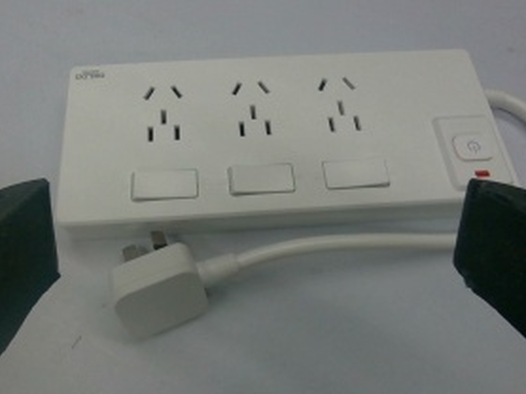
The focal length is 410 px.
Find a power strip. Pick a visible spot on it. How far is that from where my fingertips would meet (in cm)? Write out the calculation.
Where the fingertips would meet: at (247, 190), depth ≈ 11.2 cm
Power strip: at (294, 141), depth ≈ 19.7 cm
Ahead = object depth - fingertip depth = 19.7 - 11.2 = 8.5 cm
Right of the fingertips ≈ 2.9 cm
Down from the fingertips ≈ -1.8 cm
Distance = sqrt(ahead^2 + right^2 + down^2) = sqrt(8.5^2 + 2.9^2 + (-1.8)^2) = 9.2 cm
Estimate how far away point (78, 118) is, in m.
0.202
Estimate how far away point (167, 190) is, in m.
0.186
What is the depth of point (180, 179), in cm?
18.8
